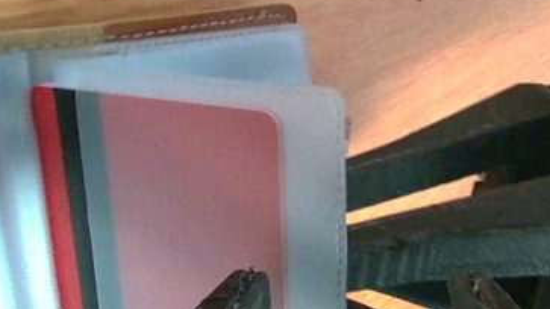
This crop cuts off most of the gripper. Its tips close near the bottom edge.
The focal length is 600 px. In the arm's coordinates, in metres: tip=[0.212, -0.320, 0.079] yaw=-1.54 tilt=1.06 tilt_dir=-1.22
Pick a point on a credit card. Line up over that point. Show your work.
Credit card: at (188, 235)
Spot straight below the gripper: (93, 216)
Gap right in the picture ≈ -0.012 m (as if seen from straight overhead; perspective puts the point's pixel right of the landing spot)
Gap up in the picture ≈ 0.010 m (as if seen from straight overhead; perspective puts the point's pixel below the landing spot)
Picture right, in the arm's axes = (cos(yaw), sin(yaw)) = (cos(-1.54), sin(-1.54)) = (0.031, -1.000)
Picture up, in the arm's axes = (-sin(yaw), cos(yaw)) = (1.000, 0.031)
Move = gap right × picture right + gap up × picture up = -0.012 × (0.031, -1.000) + 0.010 × (1.000, 0.031) = (0.010, 0.012) m
New position = tip + move = (0.212, -0.320) + (0.010, 0.012) = (0.222, -0.308) m
Distance to move = √(0.010² + 0.012²) = 0.016 m
Lined up to begin with (within 0.02 m)? 0.016 < 0.02, so yes
